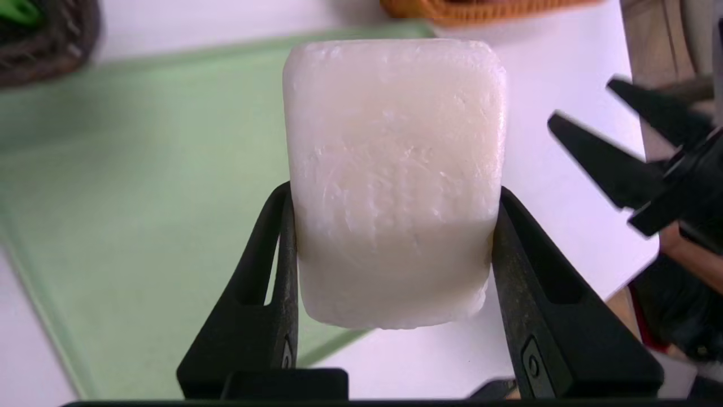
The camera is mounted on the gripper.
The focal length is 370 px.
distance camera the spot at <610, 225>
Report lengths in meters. The spot at <610, 225> lies at roughly 0.556 m from the camera.
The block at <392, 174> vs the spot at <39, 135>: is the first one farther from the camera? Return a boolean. False
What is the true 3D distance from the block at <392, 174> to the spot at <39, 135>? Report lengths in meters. The real-world distance between the block at <392, 174> and the spot at <39, 135> is approximately 0.259 m.
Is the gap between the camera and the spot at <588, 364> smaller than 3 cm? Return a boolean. False
